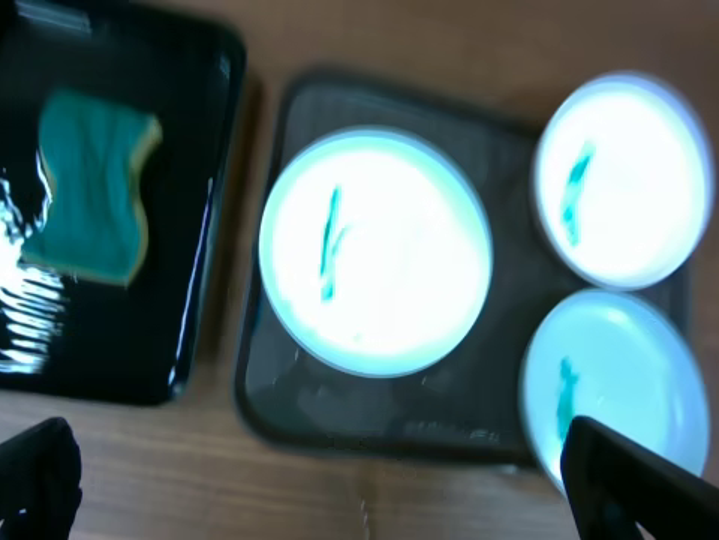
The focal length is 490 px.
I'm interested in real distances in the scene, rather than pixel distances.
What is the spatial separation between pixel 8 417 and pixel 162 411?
0.313 ft

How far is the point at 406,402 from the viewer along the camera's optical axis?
15.04 inches

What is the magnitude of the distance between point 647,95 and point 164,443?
0.493 metres

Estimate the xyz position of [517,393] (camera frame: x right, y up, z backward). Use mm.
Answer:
(130, -103, -414)

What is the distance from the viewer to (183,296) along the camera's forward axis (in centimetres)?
33.7

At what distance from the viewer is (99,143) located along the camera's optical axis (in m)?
0.302

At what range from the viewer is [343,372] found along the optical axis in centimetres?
36.9

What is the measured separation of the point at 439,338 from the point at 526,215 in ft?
0.465

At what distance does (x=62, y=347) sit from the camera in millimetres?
308

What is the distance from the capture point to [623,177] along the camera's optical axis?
467 millimetres

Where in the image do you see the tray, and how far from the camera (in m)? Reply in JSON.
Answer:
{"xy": [289, 413], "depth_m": 0.352}

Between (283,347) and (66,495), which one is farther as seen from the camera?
(283,347)

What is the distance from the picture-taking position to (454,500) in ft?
1.264

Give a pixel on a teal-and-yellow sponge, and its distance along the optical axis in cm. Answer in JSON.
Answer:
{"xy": [93, 186], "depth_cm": 29.8}

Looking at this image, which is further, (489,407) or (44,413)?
(489,407)

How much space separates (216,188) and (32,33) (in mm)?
169

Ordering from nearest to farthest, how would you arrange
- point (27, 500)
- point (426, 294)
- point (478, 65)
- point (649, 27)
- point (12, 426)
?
point (27, 500) < point (12, 426) < point (426, 294) < point (478, 65) < point (649, 27)

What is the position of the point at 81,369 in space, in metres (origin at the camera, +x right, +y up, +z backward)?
(-0.186, -0.067, -0.310)

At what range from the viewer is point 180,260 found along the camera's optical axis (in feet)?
1.116
